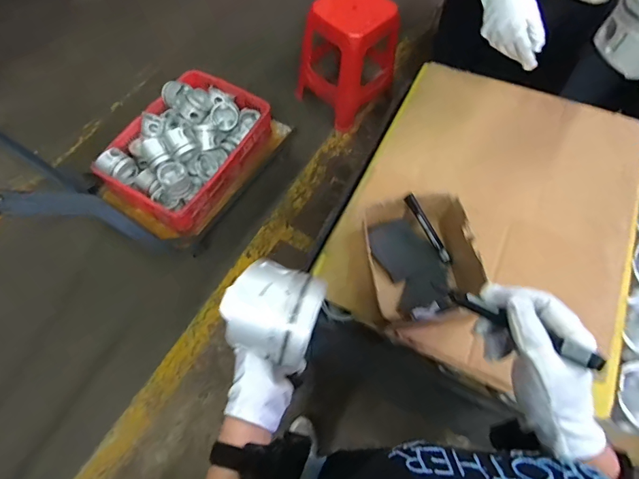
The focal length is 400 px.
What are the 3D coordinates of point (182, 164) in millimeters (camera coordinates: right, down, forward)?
(-485, -263, 1397)

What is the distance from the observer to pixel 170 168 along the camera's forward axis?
1.40 metres

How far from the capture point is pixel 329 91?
5.833 ft

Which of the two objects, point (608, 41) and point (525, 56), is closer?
point (608, 41)

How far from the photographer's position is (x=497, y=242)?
28.82 inches

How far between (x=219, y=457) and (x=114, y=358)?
5.183 ft

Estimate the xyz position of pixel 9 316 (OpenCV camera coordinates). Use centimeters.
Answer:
(-114.0, 28.1, 142.1)

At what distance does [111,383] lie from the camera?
172.8cm

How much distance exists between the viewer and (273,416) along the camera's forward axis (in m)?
0.43

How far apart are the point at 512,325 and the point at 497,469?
0.342ft

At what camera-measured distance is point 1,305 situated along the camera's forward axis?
1.40 metres

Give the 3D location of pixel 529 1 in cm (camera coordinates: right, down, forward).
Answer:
(36.1, -41.2, 71.8)

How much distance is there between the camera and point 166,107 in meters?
1.54

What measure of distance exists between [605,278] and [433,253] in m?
0.28

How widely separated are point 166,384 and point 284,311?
3.774 ft

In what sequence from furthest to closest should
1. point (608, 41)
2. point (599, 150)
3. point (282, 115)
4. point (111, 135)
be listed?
point (282, 115) → point (111, 135) → point (599, 150) → point (608, 41)

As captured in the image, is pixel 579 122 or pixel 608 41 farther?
pixel 579 122

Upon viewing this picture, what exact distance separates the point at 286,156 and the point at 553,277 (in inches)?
46.42

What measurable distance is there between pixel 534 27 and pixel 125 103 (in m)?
1.73

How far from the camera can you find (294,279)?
44.1 cm

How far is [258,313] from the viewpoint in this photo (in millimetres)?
411

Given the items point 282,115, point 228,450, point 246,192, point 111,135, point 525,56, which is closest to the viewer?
point 228,450
